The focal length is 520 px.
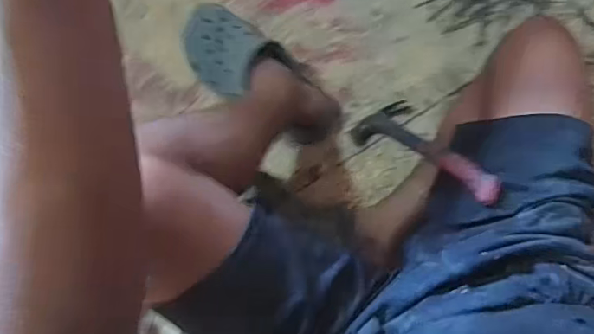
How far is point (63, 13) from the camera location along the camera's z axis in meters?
0.250

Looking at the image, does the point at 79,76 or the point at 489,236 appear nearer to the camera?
the point at 79,76

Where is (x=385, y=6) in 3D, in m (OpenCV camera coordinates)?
(0.153, -0.277, 0.888)

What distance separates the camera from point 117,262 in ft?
1.037

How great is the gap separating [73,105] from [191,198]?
19.3cm

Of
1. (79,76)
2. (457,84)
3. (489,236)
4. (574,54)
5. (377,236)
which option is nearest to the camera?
(79,76)

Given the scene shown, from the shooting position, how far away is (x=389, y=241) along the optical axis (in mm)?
730

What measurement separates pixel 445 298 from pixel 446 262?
0.136ft

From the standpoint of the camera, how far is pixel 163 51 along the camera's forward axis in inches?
36.06

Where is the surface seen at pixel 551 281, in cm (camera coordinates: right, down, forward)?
(24.7, 11.1, 49.5)

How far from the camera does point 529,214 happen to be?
0.589 meters

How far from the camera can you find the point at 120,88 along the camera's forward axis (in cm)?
29.6

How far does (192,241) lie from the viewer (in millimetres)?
447

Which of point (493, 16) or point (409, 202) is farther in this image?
point (493, 16)

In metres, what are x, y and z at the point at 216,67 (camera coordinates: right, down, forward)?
(-0.128, -0.160, 0.831)

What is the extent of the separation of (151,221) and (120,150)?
0.124 m

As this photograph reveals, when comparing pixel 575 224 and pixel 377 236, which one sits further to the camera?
pixel 377 236

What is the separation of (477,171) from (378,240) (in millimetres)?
179

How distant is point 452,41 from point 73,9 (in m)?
0.716

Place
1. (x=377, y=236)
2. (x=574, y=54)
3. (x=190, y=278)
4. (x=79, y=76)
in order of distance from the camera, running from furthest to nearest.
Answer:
1. (x=377, y=236)
2. (x=574, y=54)
3. (x=190, y=278)
4. (x=79, y=76)

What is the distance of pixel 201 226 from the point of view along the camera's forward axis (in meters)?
0.453

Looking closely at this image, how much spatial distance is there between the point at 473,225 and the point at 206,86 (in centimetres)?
47.6

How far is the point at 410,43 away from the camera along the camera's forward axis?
0.865 meters
